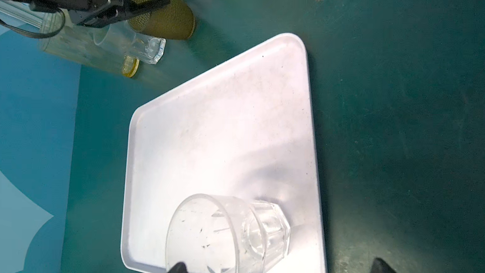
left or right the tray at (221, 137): left
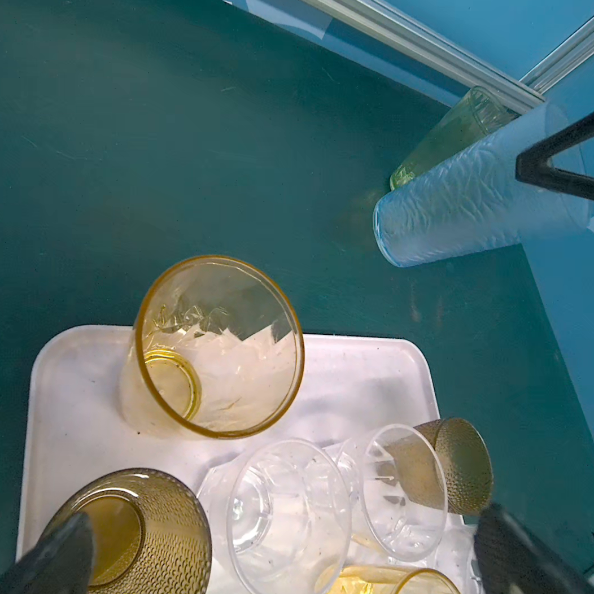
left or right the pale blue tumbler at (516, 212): right
